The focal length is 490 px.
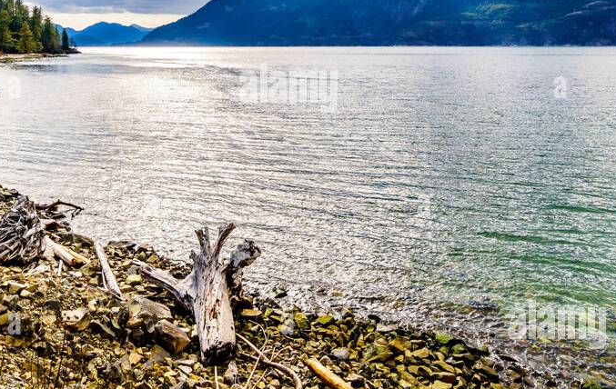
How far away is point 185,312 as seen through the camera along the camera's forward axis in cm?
1172

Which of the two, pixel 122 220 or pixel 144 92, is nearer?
pixel 122 220

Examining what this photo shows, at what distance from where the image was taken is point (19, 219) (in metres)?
14.6

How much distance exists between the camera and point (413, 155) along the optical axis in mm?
30011

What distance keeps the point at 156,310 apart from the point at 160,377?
239 centimetres

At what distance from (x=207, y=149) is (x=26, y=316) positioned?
77.4 feet

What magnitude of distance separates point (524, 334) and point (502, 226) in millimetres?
7143

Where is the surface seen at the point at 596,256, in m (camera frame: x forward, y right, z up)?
(16.10, 9.05, -1.86)

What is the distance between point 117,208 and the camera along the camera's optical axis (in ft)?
66.5

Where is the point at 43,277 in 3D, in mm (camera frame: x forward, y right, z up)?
(11954, -6480, -1983)

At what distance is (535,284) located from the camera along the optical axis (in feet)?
46.8

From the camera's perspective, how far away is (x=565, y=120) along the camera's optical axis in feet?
141

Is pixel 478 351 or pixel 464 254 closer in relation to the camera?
pixel 478 351

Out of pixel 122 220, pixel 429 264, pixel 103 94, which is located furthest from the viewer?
pixel 103 94

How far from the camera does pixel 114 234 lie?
1736 centimetres

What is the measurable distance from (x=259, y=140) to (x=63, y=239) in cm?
1968

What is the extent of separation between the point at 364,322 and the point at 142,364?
5.48m

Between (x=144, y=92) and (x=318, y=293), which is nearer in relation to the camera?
(x=318, y=293)

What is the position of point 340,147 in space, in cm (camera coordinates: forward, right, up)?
(3213, 212, 321)

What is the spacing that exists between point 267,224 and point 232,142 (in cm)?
1643

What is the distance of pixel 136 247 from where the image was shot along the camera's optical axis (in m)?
16.1

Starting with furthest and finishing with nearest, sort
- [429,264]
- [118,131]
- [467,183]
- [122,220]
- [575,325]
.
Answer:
[118,131] → [467,183] → [122,220] → [429,264] → [575,325]

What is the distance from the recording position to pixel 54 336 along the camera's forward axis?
28.3 ft
